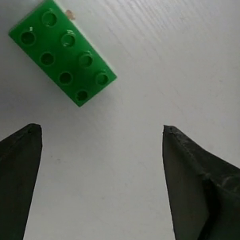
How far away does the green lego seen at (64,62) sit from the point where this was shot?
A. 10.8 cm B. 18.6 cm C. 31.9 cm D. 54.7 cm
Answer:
B
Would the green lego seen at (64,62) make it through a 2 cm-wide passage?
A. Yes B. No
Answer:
B
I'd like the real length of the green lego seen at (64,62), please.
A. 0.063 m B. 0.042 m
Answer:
A
